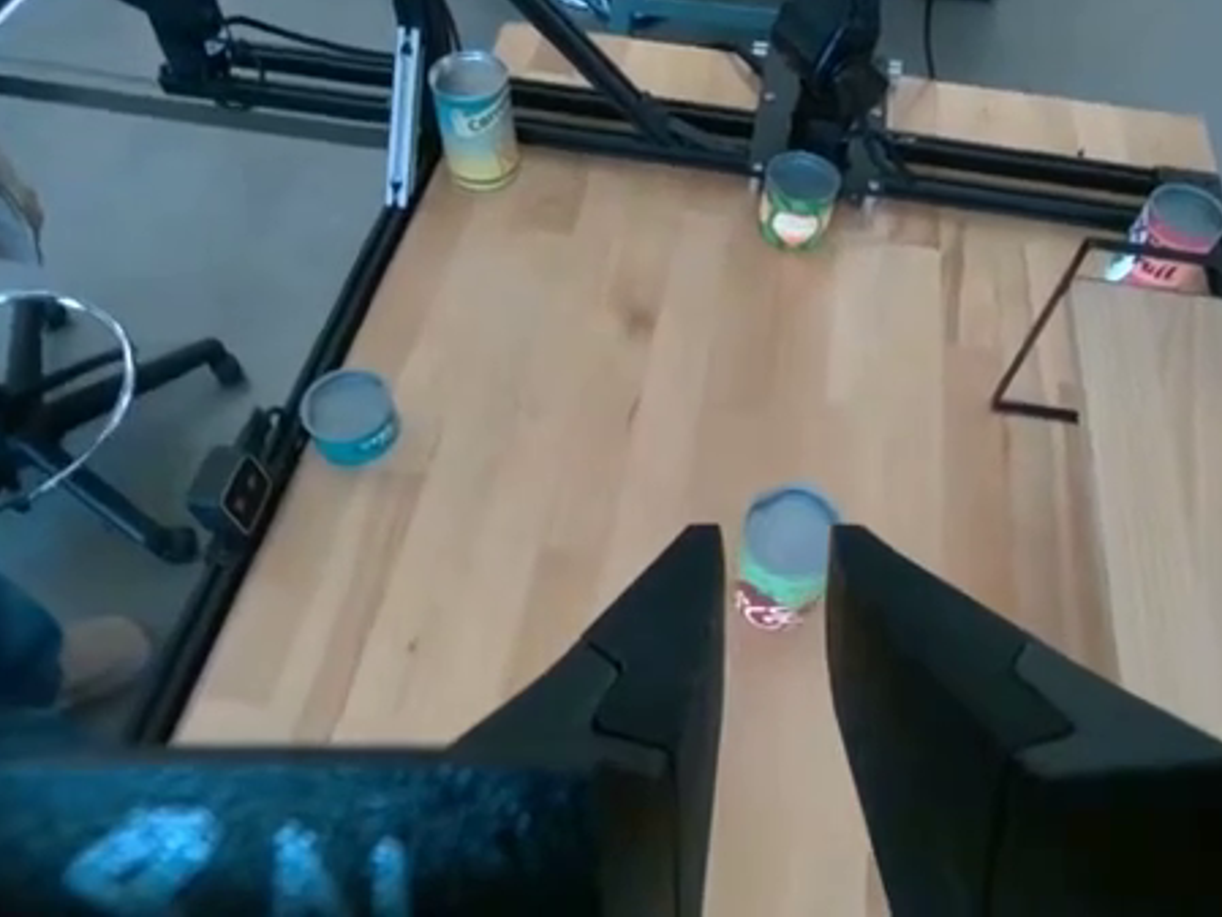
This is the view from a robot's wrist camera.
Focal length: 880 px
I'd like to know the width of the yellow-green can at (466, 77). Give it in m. Approx. 0.063 meters
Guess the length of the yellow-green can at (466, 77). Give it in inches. Approx. 4.6 inches
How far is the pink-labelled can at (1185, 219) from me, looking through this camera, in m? Approx. 0.729 meters
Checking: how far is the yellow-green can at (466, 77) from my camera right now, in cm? Approx. 74.1 centimeters
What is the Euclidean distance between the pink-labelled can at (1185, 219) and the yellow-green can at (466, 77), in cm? Approx. 61.6 centimeters
